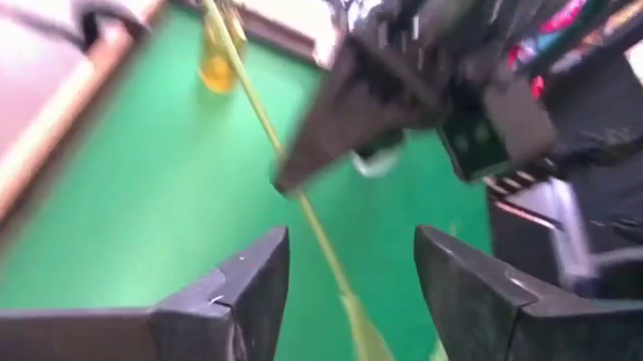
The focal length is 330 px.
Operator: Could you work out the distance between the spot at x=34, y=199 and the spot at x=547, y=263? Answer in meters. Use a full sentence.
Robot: In the real scene, the spot at x=34, y=199 and the spot at x=547, y=263 are separated by 2.39 meters, point to point.
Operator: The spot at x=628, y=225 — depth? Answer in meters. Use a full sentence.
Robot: The range from the camera to the spot at x=628, y=225 is 1.39 meters.
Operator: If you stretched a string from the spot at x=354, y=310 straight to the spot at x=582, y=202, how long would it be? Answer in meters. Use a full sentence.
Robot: Going straight from the spot at x=354, y=310 to the spot at x=582, y=202 covers 2.47 meters.
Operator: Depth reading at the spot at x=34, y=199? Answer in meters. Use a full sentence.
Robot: Seen from the camera, the spot at x=34, y=199 lies at a depth of 0.39 meters.
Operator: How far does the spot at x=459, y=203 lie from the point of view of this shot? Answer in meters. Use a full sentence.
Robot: In this image, the depth of the spot at x=459, y=203 is roughly 0.67 meters.
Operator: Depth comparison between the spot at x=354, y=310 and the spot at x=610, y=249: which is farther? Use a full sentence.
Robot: Of the spot at x=354, y=310 and the spot at x=610, y=249, the one sitting further away is the spot at x=610, y=249.
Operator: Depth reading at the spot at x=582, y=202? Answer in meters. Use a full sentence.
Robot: The z-distance from the camera to the spot at x=582, y=202 is 2.24 meters.
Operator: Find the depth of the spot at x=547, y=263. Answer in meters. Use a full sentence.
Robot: The camera depth at the spot at x=547, y=263 is 1.99 meters.
